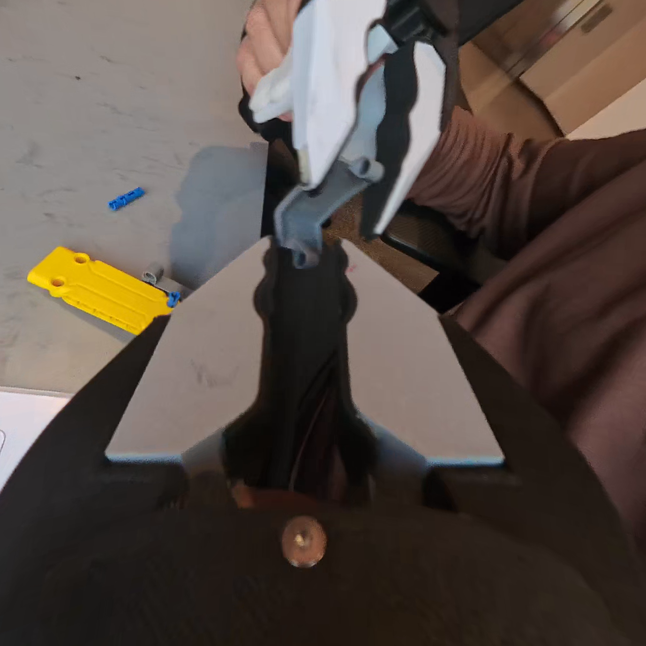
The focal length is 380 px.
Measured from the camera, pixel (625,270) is 24.5 cm away.
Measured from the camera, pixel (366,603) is 4.9 cm away.
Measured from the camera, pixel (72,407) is 7.2 cm away.
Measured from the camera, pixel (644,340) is 21.3 cm away.
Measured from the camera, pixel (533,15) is 443.7 cm away.
